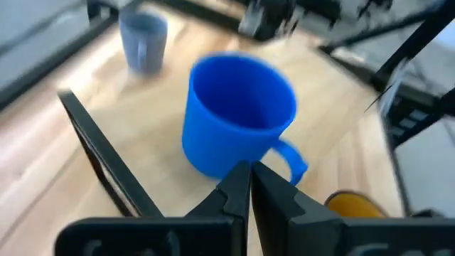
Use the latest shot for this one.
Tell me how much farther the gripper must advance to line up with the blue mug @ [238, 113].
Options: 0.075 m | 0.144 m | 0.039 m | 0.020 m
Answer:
0.144 m
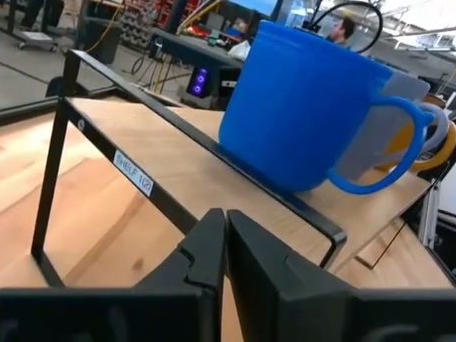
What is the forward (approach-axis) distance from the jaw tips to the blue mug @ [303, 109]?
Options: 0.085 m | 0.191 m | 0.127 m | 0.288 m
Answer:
0.085 m
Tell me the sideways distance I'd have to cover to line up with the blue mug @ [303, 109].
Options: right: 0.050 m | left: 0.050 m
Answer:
right: 0.050 m
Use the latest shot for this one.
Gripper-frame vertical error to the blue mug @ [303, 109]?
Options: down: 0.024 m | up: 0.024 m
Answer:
up: 0.024 m
